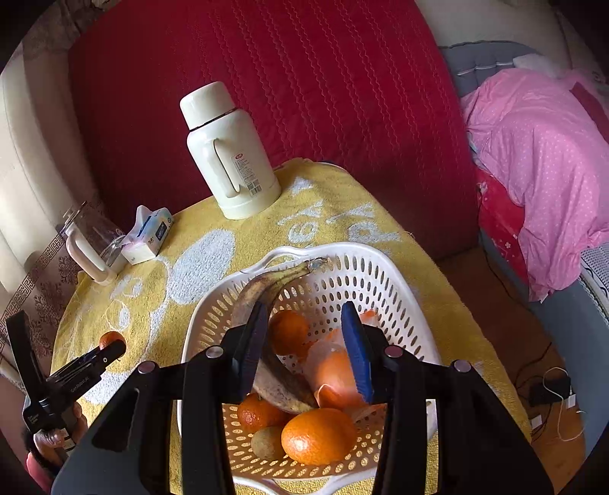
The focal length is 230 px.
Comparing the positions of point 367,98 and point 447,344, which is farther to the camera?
point 367,98

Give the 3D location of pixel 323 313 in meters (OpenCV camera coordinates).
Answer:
(0.019, 0.058, 0.207)

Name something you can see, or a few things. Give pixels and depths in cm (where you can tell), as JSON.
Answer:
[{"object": "kiwi", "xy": [267, 442], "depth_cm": 11.0}, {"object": "pink blanket", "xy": [541, 160]}, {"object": "browned banana", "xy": [267, 289], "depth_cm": 17.7}, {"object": "white perforated basket", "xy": [400, 305], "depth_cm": 14.7}]

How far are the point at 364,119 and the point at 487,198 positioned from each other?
68.0cm

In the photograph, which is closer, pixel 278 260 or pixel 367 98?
pixel 278 260

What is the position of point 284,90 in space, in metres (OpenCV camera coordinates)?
(-0.064, -0.599, 0.728)

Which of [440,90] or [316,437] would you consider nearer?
[316,437]

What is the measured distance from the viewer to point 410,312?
0.13 metres

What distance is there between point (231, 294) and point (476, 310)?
1022mm

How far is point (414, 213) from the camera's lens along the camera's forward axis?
36.25 inches

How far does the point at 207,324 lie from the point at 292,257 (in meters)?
0.09

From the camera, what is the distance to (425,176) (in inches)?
33.37

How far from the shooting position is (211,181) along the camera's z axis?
37.1 centimetres

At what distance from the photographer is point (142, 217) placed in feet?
1.47

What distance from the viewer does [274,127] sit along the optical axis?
0.79 metres

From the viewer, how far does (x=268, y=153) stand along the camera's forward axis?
32.75 inches

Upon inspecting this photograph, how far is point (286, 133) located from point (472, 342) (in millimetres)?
858

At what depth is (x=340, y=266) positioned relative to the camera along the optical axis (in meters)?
0.19
